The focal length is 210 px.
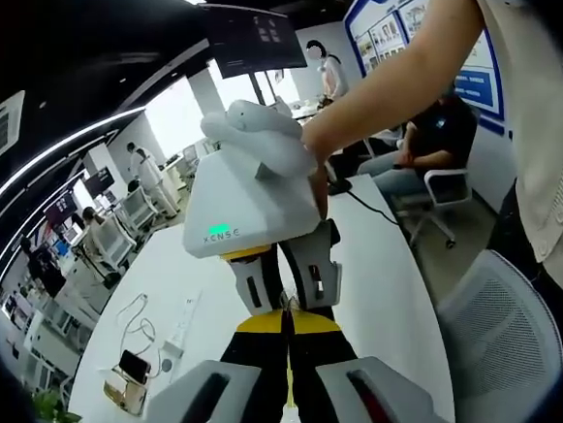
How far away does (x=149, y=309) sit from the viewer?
0.536 meters

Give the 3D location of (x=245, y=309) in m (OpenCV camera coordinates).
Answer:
(-0.087, 0.234, 0.445)

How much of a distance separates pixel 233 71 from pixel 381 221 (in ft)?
2.289

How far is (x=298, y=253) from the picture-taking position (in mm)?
141

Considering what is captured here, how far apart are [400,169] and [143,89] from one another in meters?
5.189

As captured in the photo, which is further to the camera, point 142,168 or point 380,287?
point 142,168

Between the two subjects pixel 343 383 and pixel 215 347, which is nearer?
pixel 343 383

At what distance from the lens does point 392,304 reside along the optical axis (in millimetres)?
326

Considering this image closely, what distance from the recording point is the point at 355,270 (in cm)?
43.2

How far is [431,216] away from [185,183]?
4765 millimetres

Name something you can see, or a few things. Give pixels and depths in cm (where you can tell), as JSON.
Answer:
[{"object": "yellow silicone block", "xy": [307, 323]}, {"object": "white bench", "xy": [380, 273], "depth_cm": 39.7}]

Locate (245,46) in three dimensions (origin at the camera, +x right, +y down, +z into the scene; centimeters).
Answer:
(-14.6, -65.1, 60.5)

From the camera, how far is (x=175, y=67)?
3.206 meters

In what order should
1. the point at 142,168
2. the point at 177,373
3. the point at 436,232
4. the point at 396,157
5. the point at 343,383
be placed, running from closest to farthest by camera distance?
the point at 343,383 → the point at 177,373 → the point at 396,157 → the point at 436,232 → the point at 142,168

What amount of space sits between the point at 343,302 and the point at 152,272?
768 millimetres

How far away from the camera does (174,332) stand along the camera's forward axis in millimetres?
435

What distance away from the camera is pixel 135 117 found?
436.8 cm

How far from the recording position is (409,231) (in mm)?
1313
